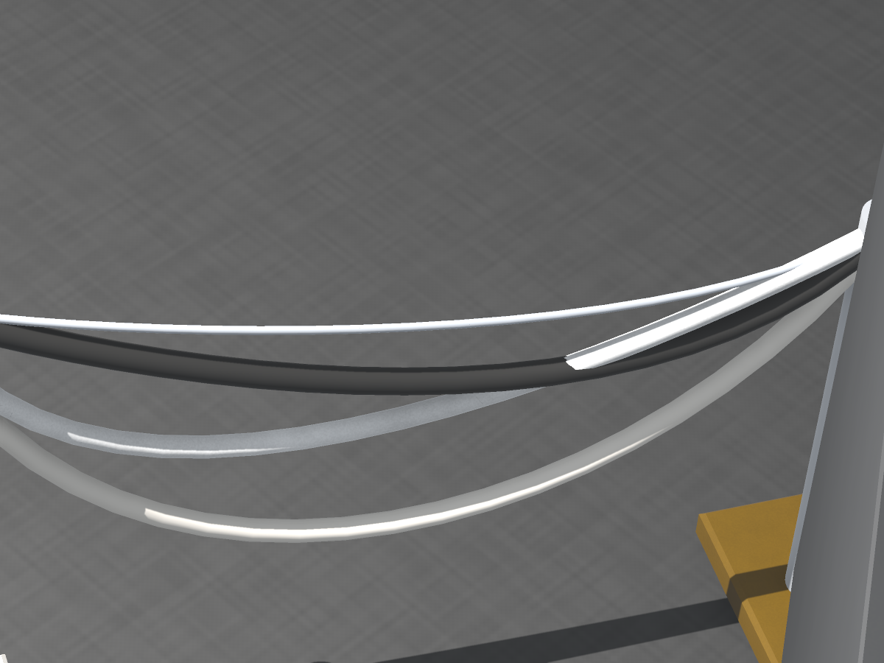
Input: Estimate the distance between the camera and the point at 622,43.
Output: 171 cm.
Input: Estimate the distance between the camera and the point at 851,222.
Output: 164 cm.
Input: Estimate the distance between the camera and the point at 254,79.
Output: 168 cm.
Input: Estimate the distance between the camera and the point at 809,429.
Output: 154 cm.
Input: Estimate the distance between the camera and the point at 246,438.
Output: 129 cm.
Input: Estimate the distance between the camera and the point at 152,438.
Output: 128 cm.
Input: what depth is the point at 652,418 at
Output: 136 cm.
